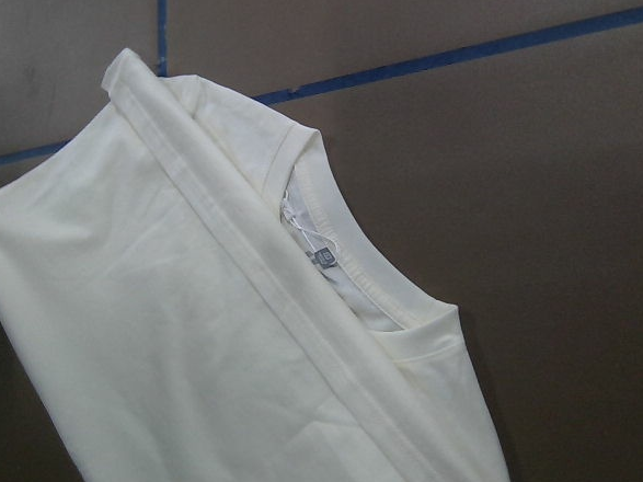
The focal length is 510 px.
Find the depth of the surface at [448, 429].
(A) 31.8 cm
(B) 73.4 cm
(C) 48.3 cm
A

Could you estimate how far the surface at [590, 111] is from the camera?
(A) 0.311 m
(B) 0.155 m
A

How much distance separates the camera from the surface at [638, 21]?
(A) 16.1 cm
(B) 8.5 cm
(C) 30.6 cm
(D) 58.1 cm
C

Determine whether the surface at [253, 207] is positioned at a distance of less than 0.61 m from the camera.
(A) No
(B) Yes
B

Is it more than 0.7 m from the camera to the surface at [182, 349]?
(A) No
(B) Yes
A

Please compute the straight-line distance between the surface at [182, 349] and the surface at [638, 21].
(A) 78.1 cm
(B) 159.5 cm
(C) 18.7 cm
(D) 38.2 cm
D

